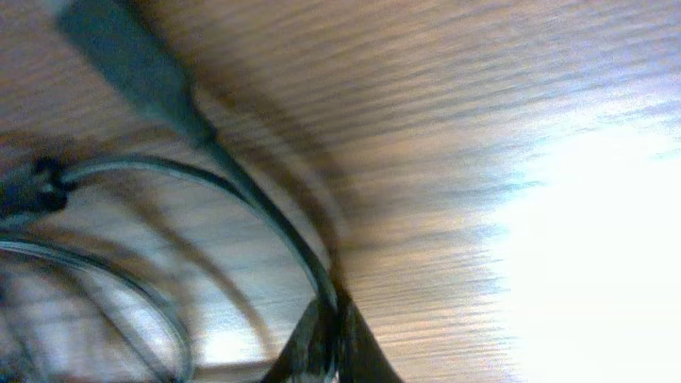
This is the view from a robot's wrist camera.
[request] How far does the point at x=100, y=171 lie from the point of view of this shot?
[reply] around 94 mm
[request] which one closer to camera, the point at x=679, y=150 or the point at x=35, y=228?
[reply] the point at x=679, y=150
[request] Give the 3D distance separating the point at x=509, y=128 and the point at x=679, y=150.
[reply] around 33 mm
[request] How far are the point at x=347, y=354 and the point at x=35, y=228 from each other?
[reply] around 105 mm
[request] Find the depth of the point at x=347, y=354.
[reply] around 64 mm
[request] Determine the distance from the point at x=572, y=157 to the point at x=100, y=171.
[reply] around 117 mm
[request] Is the gap between the camera and the point at x=509, y=128 smaller than 30 mm? (Y/N)
[reply] N
